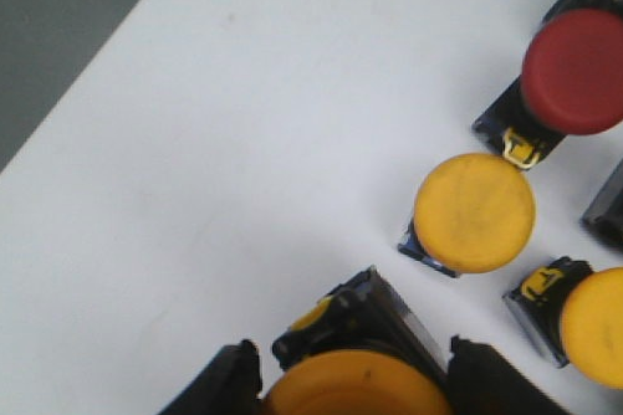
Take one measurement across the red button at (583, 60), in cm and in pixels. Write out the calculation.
Physical size ≈ 3.8 cm
Opposite edges: (583, 9), (583, 133)
Apparent size = 133 - 9 = 124 px
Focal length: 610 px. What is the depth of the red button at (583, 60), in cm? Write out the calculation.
Distance from the camera = focal length · physical size / apparent size = 610 · 3.8 / 124 = 18.7 cm
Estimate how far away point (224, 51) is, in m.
0.268
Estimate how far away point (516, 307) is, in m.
0.247
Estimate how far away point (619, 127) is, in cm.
26.7
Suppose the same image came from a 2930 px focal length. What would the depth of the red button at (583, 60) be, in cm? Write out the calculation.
Distance from the camera = focal length · physical size / apparent size = 2930 · 3.8 / 124 = 89.8 cm
